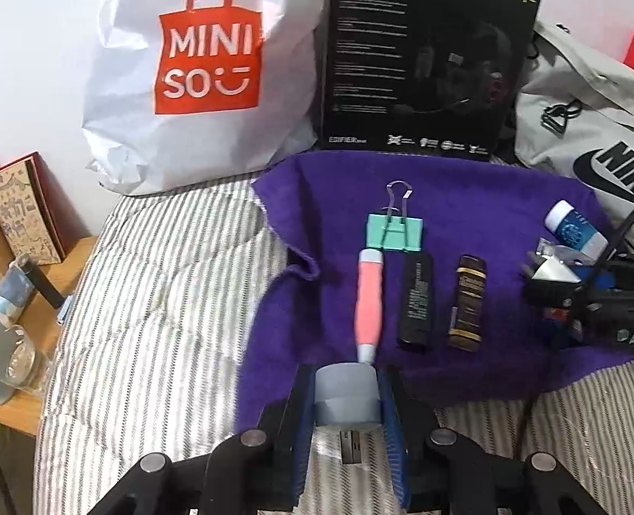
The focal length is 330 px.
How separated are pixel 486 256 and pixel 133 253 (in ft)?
1.011

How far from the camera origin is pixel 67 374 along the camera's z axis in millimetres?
193

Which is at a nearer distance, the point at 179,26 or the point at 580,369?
the point at 580,369

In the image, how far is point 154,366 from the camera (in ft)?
0.657

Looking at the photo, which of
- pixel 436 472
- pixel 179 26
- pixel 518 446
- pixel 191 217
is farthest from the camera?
pixel 191 217

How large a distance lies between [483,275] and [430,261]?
43 millimetres

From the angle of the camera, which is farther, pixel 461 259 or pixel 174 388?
pixel 461 259

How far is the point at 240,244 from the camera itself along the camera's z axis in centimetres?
27.1

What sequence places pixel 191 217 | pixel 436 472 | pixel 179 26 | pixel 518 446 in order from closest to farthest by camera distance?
pixel 436 472, pixel 518 446, pixel 179 26, pixel 191 217

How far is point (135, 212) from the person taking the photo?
30.6 cm

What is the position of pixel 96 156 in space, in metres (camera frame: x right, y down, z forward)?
(-0.225, -0.107, 0.275)

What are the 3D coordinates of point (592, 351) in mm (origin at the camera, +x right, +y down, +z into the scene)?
(191, 61, 166)

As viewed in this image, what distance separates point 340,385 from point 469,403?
128 mm

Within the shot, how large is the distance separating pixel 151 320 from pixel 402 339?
7.08 inches

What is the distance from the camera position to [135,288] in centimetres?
24.3

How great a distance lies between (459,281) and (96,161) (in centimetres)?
38.4

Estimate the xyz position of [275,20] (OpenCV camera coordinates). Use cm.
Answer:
(-3.5, -17.7, 20.1)

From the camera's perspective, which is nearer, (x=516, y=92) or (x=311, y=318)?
(x=311, y=318)

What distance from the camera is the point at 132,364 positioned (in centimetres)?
20.1

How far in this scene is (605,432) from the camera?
0.149 m

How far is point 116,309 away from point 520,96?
471 mm

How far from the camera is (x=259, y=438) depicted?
0.240ft

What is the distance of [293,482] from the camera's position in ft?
0.205
